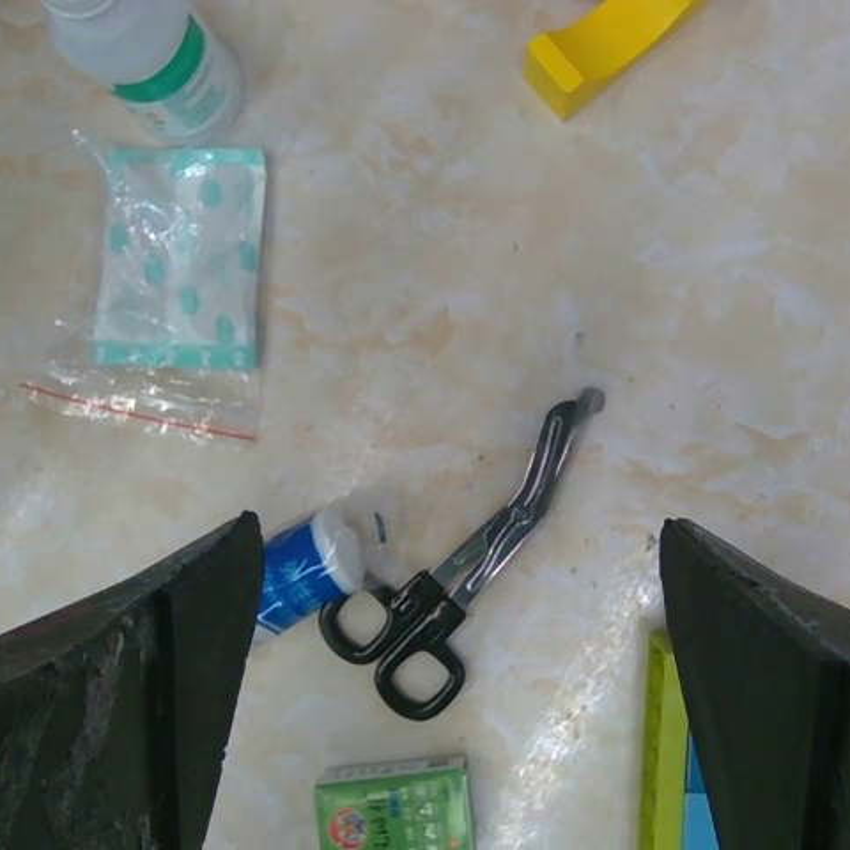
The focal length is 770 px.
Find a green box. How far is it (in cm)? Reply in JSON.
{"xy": [394, 806], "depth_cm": 28.6}
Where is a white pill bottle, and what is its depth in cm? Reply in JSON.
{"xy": [139, 43], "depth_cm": 24.5}
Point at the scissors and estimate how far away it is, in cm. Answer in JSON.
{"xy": [425, 606], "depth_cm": 30.0}
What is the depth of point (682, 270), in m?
0.302
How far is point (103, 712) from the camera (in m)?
0.084
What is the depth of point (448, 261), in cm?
30.6
